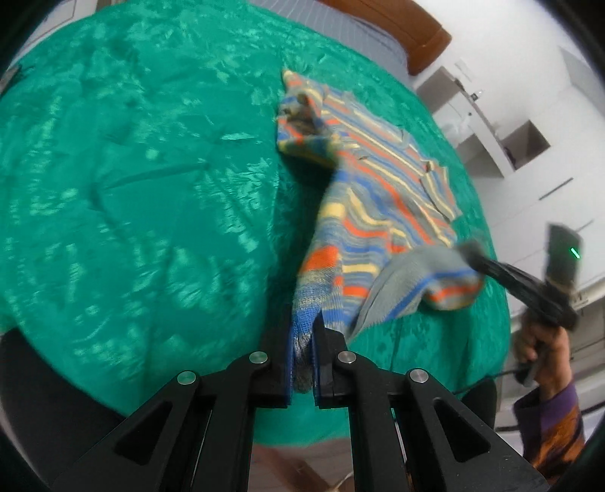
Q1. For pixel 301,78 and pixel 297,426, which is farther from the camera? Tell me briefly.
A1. Between pixel 301,78 and pixel 297,426, the greater distance from the camera belongs to pixel 301,78.

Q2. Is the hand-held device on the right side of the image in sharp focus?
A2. No, the device on the right appears blurred.

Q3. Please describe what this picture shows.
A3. A black gripper is positioned at a multicoloured striped knitted garment lying on a shiny green surface, while a person's hand holds a dark device on the right.

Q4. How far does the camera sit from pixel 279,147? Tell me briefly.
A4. In this image, the depth of pixel 279,147 is roughly 0.239 meters.

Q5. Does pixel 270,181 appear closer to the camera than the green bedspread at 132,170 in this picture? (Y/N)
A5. N.

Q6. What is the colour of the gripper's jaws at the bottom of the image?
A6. Black

